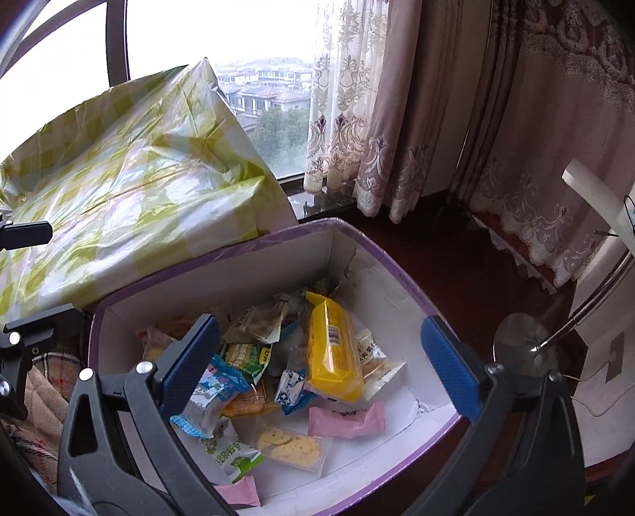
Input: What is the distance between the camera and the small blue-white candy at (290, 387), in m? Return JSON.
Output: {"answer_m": 0.205}
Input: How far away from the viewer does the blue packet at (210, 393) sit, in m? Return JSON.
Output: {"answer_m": 0.168}
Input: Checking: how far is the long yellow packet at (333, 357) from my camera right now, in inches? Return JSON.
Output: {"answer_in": 8.2}
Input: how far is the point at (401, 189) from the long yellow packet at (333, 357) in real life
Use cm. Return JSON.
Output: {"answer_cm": 86.9}
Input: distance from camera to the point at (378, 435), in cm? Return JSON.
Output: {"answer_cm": 20.0}
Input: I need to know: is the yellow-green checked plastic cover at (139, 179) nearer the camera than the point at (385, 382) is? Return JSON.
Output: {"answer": false}
